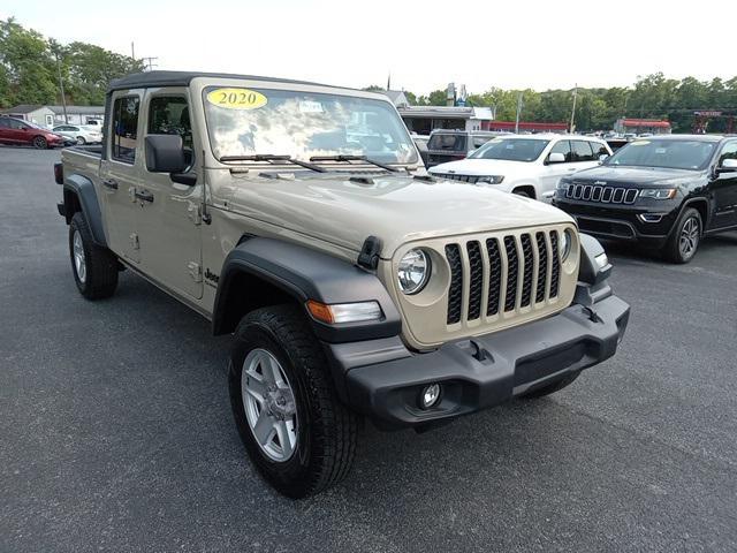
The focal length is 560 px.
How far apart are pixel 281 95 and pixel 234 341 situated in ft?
5.47

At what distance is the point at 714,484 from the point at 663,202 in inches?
211

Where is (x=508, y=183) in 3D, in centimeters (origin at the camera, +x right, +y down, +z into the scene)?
(234, -155, 930)

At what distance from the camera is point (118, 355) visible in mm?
4102

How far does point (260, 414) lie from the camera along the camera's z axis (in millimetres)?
2699

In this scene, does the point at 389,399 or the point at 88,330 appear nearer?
the point at 389,399

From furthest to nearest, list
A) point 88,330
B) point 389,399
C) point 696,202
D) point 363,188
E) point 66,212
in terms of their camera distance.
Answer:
point 696,202, point 66,212, point 88,330, point 363,188, point 389,399

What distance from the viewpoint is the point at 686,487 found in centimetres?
271

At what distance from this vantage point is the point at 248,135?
330 centimetres

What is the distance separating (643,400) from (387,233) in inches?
94.4

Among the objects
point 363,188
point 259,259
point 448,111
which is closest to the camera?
point 259,259

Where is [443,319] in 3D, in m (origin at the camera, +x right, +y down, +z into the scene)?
(0.31, 0.18, 2.30)

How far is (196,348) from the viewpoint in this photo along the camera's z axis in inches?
167

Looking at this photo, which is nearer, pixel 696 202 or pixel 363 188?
pixel 363 188

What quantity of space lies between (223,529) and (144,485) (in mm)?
528

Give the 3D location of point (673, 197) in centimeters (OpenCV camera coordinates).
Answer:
(397, -103, 725)

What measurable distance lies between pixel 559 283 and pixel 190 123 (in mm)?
2258

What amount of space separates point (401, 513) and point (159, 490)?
1135mm

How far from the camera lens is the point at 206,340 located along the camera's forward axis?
4.41 m

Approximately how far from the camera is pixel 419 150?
13.9 ft

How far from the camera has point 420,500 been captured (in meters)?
2.59

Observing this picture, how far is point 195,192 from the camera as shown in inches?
127

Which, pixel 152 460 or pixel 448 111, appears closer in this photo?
pixel 152 460
